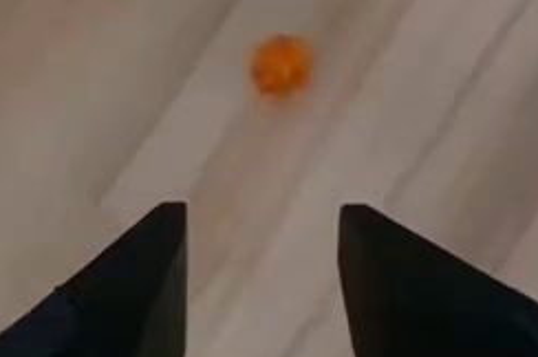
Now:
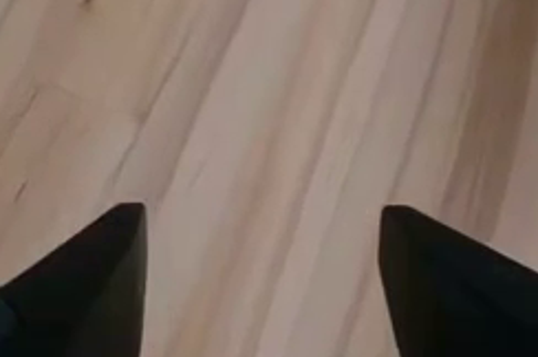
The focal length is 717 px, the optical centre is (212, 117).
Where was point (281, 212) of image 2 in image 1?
[370, 30]
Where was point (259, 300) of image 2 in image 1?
[326, 117]
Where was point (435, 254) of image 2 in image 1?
on the gripper
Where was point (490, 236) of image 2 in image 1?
out of view
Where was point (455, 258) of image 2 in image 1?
on the gripper
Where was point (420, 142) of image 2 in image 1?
out of view
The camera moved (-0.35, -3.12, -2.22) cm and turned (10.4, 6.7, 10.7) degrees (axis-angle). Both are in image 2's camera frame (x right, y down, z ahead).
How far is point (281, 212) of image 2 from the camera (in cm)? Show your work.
Match in image 1: (370, 30)
Lens distortion: small
Corrected for the turn = (370, 30) rotated by (-10.4, -6.7, -10.7) degrees = (277, 141)
Disparity in y = 141 - 212 = -71 px
Pixels from centre = 141 - 117 = 24 px
Depth = (focal length * move down - pixels from centre * move ahead) / disparity = (717 * (-3.12) - 24 * (-2.22)) / (-71) = (-2237.04 - (-53.28)) / (-71) = -2183.76 / (-71) = 30.8 cm
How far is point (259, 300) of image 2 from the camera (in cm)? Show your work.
Match in image 1: (326, 117)
Lens distortion: small
Corrected for the turn = (326, 117) rotated by (-10.4, -6.7, -10.7) degrees = (253, 234)
Disparity in y = 234 - 300 = -66 px
Pixels from centre = 234 - 117 = 117 px
Depth = (focal length * move down - pixels from centre * move ahead) / disparity = (717 * (-3.12) - 117 * (-2.22)) / (-66) = (-2237.04 - (-259.74)) / (-66) = -1977.3 / (-66) = 30.0 cm
